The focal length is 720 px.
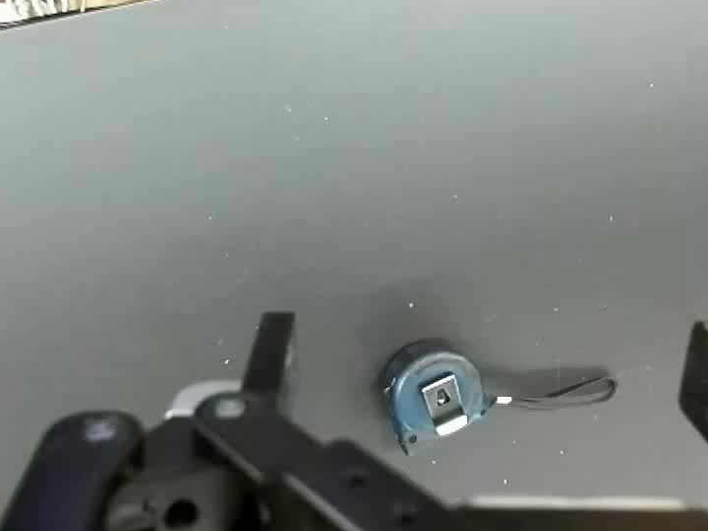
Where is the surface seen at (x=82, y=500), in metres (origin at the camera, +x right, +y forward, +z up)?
(-0.034, 0.092, -0.030)

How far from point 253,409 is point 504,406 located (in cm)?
40.3

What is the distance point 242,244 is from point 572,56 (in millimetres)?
231

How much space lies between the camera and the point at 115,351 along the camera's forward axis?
0.435m

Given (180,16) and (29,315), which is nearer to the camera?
(180,16)

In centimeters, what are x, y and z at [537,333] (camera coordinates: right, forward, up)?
(12.3, 48.5, -4.5)

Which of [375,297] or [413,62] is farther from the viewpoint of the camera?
[375,297]

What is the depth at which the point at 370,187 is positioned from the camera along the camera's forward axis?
43.9 cm

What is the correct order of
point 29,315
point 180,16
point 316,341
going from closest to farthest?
1. point 180,16
2. point 29,315
3. point 316,341

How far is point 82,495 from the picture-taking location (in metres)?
0.093

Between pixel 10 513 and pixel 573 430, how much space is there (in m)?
0.470

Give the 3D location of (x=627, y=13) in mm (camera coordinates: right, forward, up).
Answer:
(168, 442, 155)

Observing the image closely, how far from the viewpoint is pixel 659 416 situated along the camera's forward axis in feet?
1.708

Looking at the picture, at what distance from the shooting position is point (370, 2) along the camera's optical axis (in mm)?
411

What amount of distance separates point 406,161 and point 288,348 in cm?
31.0

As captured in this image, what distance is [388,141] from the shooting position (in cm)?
43.4

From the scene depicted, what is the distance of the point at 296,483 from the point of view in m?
0.091

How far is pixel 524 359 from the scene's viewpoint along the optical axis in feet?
1.602

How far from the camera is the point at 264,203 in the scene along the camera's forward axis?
429mm

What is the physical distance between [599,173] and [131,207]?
0.955 ft

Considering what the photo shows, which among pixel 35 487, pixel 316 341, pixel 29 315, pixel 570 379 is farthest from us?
pixel 570 379

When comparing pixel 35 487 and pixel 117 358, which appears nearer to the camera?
pixel 35 487
